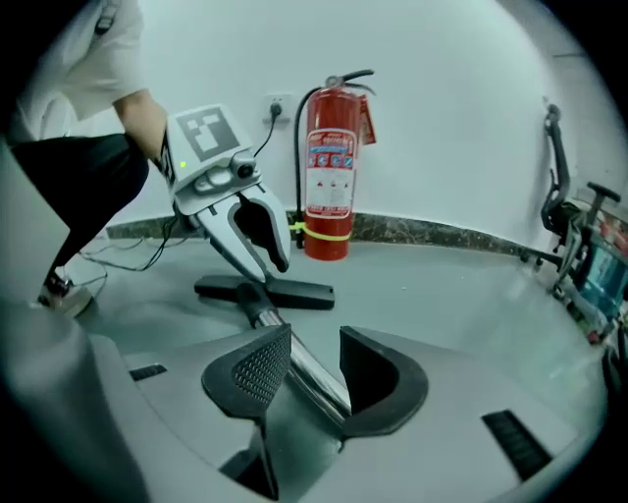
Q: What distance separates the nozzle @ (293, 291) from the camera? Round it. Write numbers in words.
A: Twenty-four centimetres
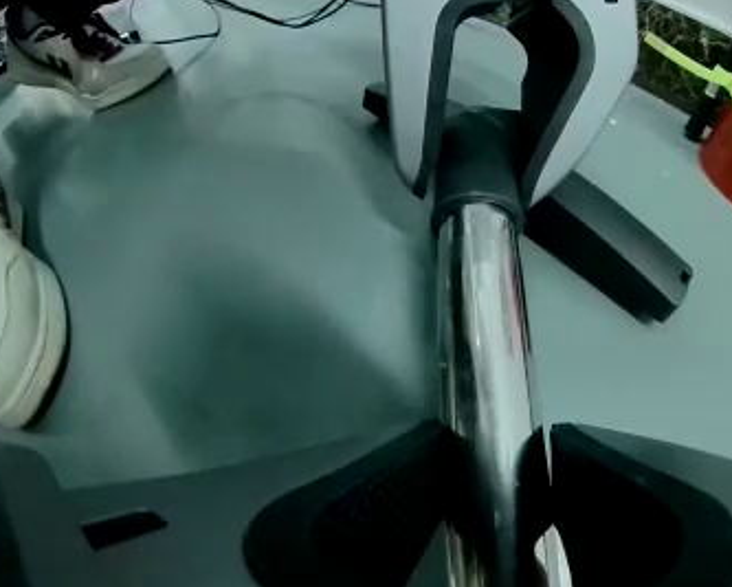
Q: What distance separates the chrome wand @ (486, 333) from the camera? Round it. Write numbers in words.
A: Ten centimetres
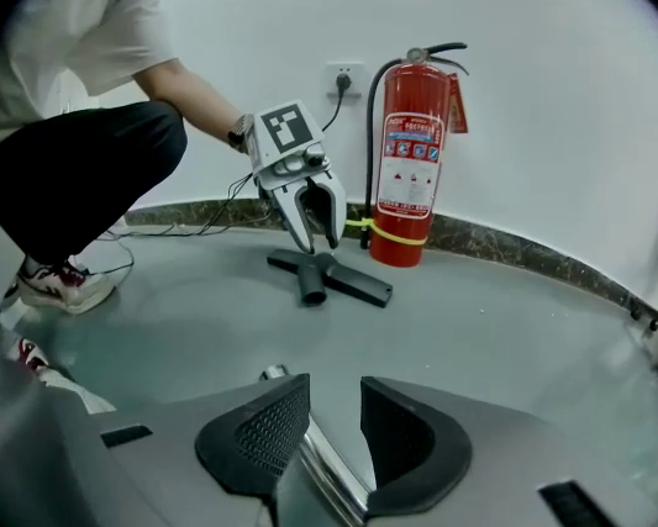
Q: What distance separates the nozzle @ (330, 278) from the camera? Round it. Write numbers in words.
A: Thirty-two centimetres
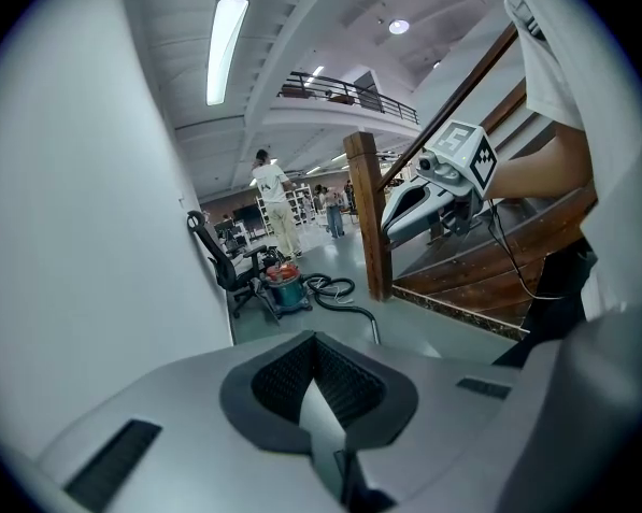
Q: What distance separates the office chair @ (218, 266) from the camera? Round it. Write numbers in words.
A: One hundred forty centimetres
